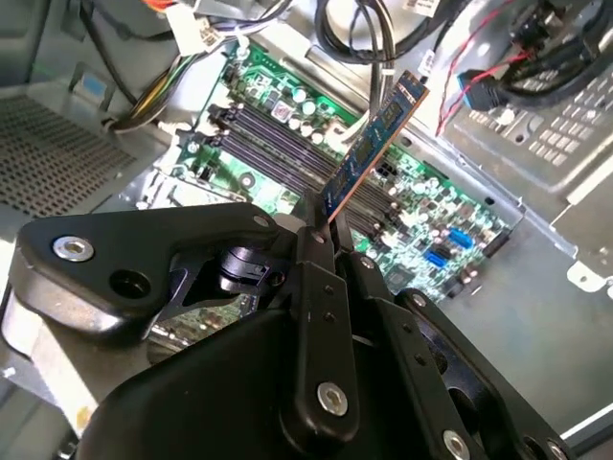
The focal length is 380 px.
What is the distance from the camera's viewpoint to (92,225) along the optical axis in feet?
0.250

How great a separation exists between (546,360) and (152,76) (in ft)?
1.005

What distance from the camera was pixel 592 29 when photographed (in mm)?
153

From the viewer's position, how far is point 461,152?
23.6 cm

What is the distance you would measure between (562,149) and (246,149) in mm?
183

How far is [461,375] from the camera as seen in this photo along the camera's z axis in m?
0.097

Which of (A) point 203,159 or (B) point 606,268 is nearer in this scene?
(B) point 606,268

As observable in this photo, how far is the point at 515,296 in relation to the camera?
265 mm

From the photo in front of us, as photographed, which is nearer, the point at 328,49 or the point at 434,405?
the point at 434,405

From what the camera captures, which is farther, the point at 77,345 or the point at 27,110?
the point at 27,110

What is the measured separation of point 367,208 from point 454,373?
190mm

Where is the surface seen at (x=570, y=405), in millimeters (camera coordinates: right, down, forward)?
(141, 94, 199)

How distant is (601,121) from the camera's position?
0.481 feet

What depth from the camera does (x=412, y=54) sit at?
0.789 ft

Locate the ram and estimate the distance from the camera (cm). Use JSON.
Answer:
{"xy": [375, 143], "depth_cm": 13.7}

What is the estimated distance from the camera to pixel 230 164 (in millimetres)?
273

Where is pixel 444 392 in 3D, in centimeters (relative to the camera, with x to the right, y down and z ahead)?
(2.8, 3.3, 7.6)

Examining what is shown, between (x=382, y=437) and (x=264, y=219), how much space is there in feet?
0.221
